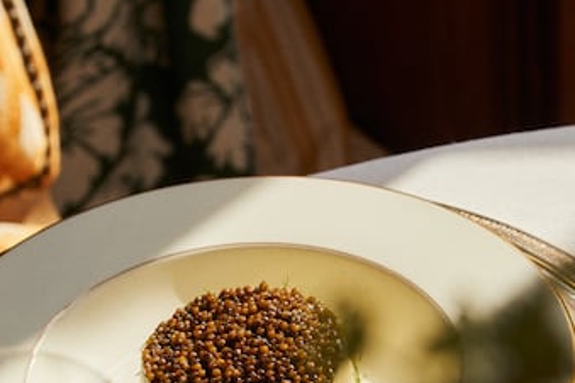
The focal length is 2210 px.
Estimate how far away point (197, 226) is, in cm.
101.9
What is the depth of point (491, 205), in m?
1.04
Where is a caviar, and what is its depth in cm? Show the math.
Location: (245, 353)
Edges: (143, 368), (343, 339)
Size in pixels = √((343 − 143)² + (368 − 339)²) = 202 px
Physical size ≈ 8.2 cm
Depth = focal length × physical size ÷ size in pixels = 2210 × 8.2 ÷ 202 = 89.7 cm
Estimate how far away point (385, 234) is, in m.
0.99
